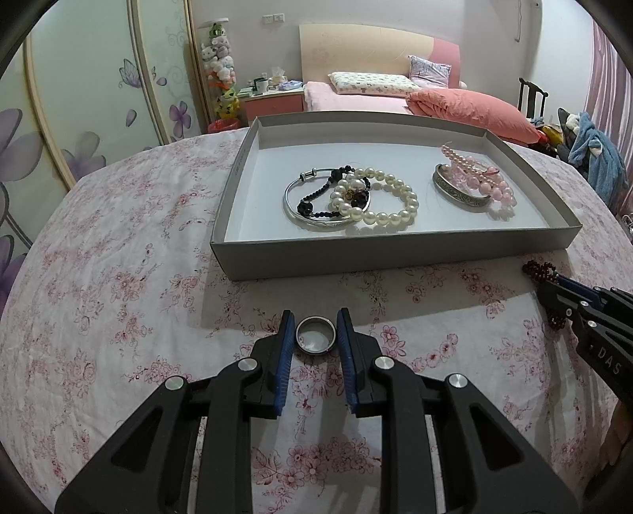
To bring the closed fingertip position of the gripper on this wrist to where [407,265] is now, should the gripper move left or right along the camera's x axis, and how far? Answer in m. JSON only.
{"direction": "right", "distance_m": 0.057}

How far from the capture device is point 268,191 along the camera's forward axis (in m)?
0.20

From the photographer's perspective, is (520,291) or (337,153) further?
(337,153)

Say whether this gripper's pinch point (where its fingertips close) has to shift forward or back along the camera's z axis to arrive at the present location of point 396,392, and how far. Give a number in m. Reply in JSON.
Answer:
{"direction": "back", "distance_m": 0.069}

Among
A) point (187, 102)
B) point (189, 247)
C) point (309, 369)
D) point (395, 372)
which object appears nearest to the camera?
point (395, 372)

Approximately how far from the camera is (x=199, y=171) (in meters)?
0.24

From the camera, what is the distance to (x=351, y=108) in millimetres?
1212

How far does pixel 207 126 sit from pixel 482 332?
229.7cm

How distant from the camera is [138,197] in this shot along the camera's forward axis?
0.22 m

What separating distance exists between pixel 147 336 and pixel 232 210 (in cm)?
10.4

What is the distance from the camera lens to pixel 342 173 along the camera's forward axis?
20.5 cm

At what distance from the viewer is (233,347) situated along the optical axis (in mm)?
120

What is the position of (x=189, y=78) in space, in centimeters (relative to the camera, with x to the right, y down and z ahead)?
(-99.0, -140.6, 133.7)

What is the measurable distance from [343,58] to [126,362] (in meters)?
2.23

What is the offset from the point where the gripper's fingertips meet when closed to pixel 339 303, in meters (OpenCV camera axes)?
(0.014, -0.009, 0.005)

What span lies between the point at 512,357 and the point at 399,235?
10.8cm

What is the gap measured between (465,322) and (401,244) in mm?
63

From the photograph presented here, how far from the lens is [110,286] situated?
144mm

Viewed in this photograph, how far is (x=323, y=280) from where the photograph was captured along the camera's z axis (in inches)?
5.74

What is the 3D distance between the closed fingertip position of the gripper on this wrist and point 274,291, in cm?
3.0

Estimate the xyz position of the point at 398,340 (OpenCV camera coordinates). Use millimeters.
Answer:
(44, 44, 120)

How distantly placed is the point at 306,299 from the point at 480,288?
116 mm

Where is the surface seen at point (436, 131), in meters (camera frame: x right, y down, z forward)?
(0.160, -0.167, 0.263)

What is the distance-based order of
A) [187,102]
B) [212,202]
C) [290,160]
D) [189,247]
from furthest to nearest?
[187,102] → [290,160] → [212,202] → [189,247]

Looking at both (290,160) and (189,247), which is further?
(290,160)

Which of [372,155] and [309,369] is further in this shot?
[372,155]

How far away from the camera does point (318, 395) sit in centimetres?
10.4
